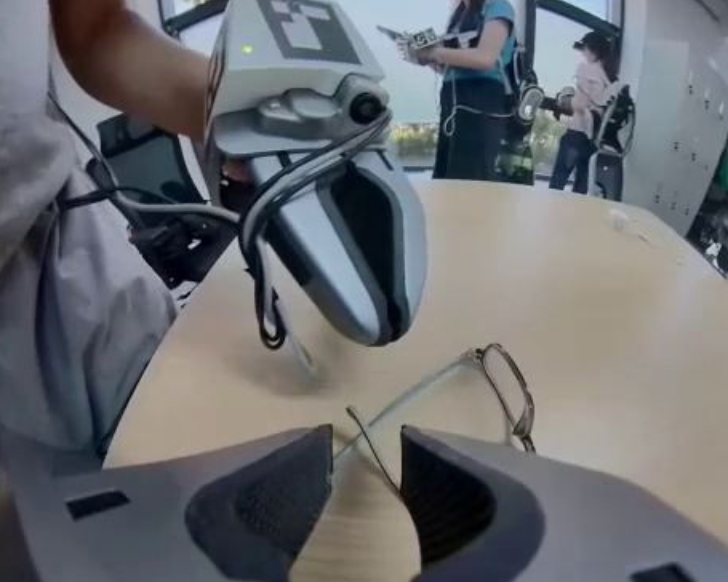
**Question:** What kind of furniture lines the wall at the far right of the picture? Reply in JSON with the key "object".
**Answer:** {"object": "lockers"}

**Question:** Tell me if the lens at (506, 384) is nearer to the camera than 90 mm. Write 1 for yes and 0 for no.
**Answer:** 0

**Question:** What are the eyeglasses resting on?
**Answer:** The eyeglasses are resting on the wooden table.

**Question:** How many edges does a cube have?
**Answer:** 12 edges

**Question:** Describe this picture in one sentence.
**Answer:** A person holds a gripper device wrapped in cables above a light wooden table, with another gripper's jaws in the foreground and two people standing by the windows behind.

